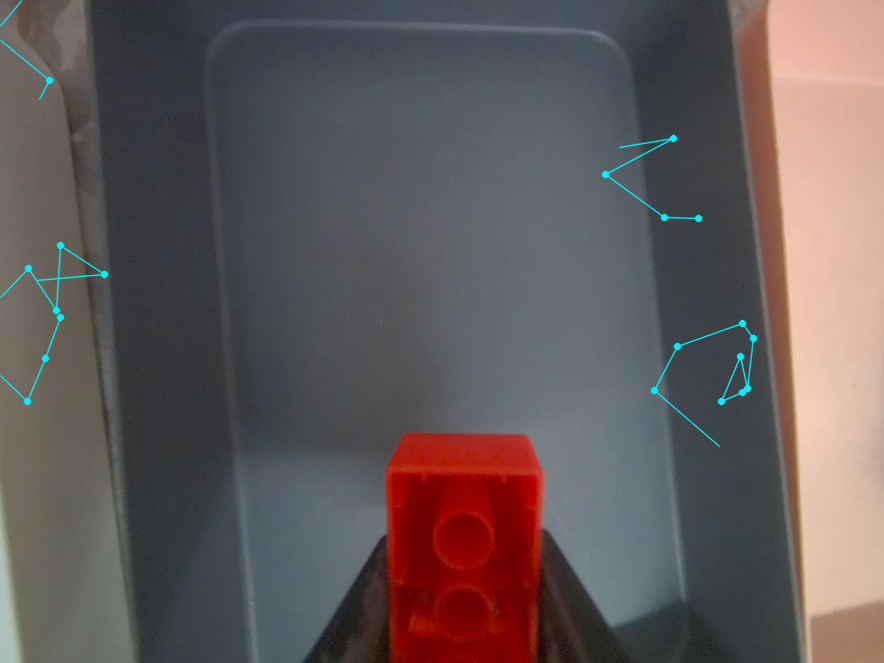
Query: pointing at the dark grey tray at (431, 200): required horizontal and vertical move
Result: Left: 0.4in, up: 2.7in.
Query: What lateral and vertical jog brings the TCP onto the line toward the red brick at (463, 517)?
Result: Right: 0.0in, up: 1.0in.
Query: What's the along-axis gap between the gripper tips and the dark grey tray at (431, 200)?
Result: 3.5in.
